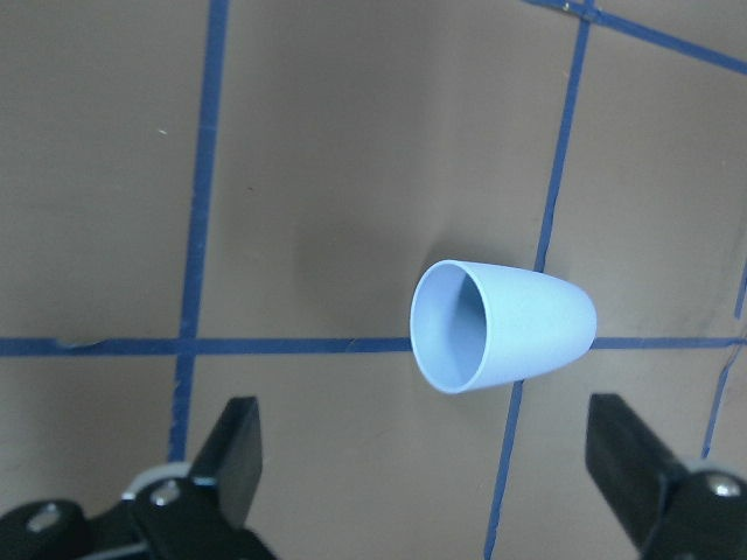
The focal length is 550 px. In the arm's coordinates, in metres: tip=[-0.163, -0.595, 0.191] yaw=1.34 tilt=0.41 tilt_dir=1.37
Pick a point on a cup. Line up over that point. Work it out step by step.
Cup: pixel (491, 326)
Going straight down, the gripper lands at: (286, 290)
Error right in the image ≈ 0.097 m
Error up in the image ≈ -0.014 m
Image right, in the arm's axes = (cos(yaw), sin(yaw)) = (cos(1.34), sin(1.34)) = (0.229, 0.973)
Image up, in the arm's axes = (-sin(yaw), cos(yaw)) = (-0.973, 0.229)
Move = error right × image right + error up × image up = 0.097 × (0.229, 0.973) + (-0.014) × (-0.973, 0.229) = (0.036, 0.091) m
New position = tip + move = (-0.163, -0.595) + (0.036, 0.091) = (-0.127, -0.504) m
Length of the move = √(0.036² + 0.091²) = 0.098 m
Lined up before moving (within 0.02 m)? 0.098 ≥ 0.02, so no
